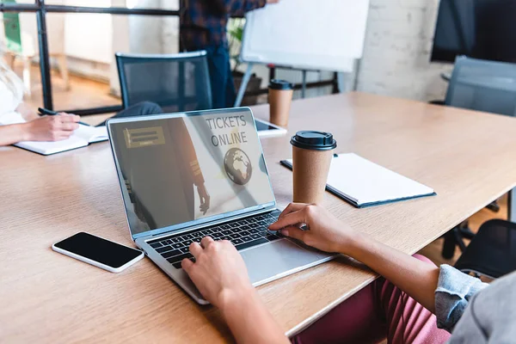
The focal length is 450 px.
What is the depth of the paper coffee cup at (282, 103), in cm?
147.7
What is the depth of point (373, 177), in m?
1.044
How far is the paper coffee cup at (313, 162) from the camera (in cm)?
86.1
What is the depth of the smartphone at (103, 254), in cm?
69.3
